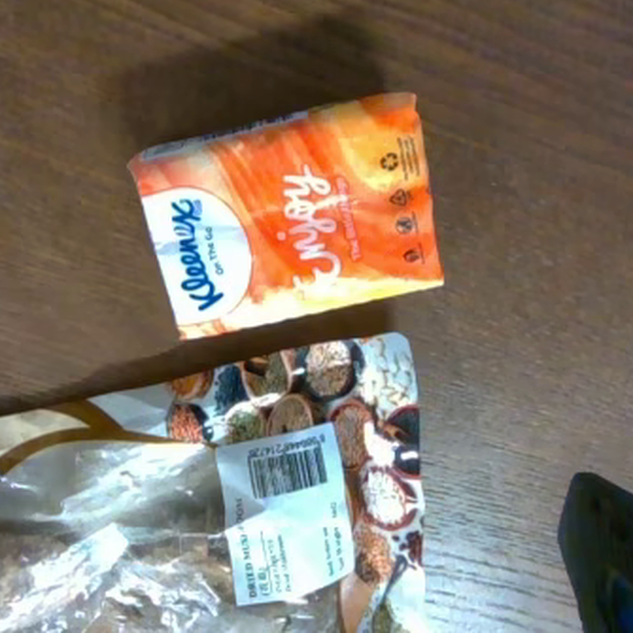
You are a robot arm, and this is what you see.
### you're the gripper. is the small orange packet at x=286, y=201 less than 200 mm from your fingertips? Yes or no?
Yes.

